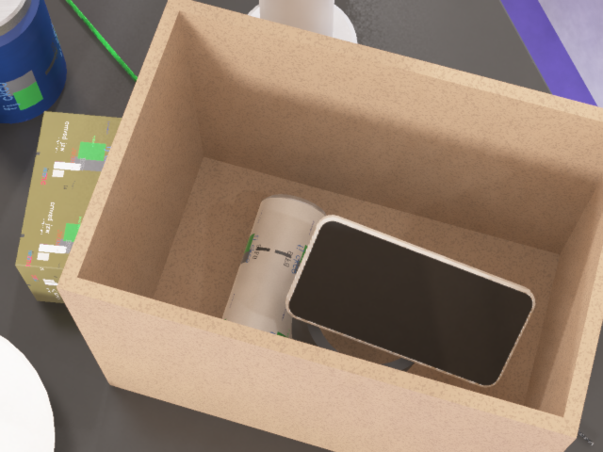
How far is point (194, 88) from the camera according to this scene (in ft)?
2.906

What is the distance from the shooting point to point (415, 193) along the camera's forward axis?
0.938 meters

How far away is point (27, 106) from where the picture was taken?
0.982m

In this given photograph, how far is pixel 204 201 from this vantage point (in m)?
0.978

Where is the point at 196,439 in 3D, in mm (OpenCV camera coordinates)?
(-75, 152, 914)

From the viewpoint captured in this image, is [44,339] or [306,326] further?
[44,339]

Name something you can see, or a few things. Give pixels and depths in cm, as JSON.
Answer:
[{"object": "phone", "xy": [409, 301], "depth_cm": 83.6}]

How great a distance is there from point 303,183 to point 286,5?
15.2cm

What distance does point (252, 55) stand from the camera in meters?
0.815

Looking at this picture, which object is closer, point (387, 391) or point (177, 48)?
point (387, 391)

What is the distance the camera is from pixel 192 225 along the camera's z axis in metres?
0.971

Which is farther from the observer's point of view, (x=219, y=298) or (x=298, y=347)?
(x=219, y=298)

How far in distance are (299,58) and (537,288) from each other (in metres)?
0.278

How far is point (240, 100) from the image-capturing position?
881 millimetres

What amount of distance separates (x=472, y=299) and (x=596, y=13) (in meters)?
0.904

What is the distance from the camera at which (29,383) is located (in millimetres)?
897

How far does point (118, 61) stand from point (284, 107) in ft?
0.686

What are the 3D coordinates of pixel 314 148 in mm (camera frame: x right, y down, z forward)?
(9, -56, 918)
